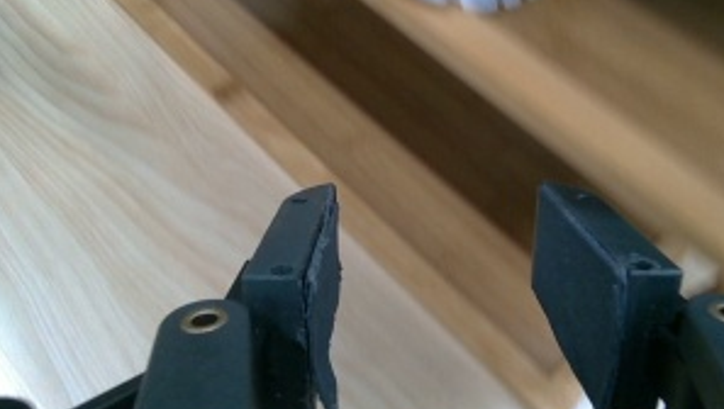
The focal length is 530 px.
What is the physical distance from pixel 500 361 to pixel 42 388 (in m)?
0.25

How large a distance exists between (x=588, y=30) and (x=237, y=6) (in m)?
0.33

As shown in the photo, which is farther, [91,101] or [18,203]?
[91,101]

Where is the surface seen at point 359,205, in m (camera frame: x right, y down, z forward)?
(-0.001, 0.001, 0.359)

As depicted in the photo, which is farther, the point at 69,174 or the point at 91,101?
the point at 91,101

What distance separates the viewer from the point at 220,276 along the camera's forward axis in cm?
33.1

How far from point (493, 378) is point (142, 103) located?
1.007 feet

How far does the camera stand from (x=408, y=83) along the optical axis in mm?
418

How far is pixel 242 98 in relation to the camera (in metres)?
0.40

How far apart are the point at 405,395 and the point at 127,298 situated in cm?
17.1

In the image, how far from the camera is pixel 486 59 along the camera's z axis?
18.3 cm

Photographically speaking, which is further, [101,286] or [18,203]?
[18,203]

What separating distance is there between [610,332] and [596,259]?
10 millimetres

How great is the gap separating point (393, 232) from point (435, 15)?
0.600 ft

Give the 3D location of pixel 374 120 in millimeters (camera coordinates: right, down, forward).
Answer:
(10, -63, 397)

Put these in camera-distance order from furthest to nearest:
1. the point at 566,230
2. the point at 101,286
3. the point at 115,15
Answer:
the point at 115,15
the point at 101,286
the point at 566,230

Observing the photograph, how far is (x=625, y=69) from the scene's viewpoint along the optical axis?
7.40 inches

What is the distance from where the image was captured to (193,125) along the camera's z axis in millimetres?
387

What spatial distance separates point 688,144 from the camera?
172mm

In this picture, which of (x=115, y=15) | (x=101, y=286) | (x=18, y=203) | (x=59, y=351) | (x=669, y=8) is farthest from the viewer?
(x=115, y=15)

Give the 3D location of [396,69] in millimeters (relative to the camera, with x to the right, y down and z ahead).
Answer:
(28, -110, 426)

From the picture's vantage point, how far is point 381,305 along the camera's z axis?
33.0 cm

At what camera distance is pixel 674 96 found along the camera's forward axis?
0.18 m
